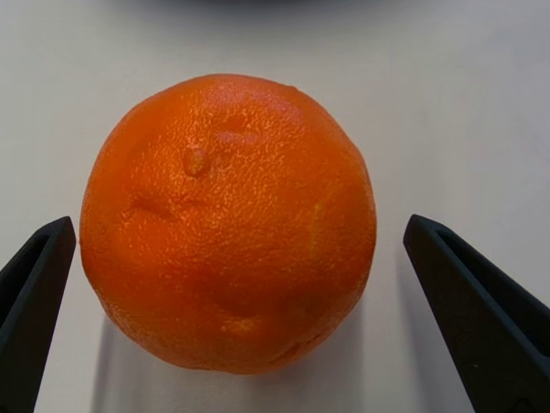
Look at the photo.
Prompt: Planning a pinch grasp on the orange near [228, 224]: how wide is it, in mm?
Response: 65

